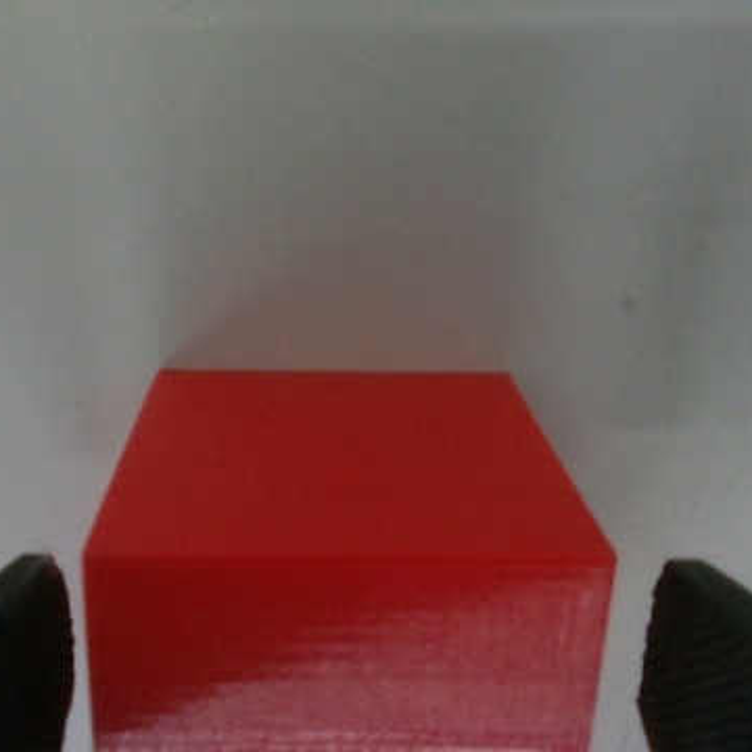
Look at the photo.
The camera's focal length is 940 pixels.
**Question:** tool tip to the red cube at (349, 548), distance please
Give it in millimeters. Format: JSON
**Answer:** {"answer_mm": 25}

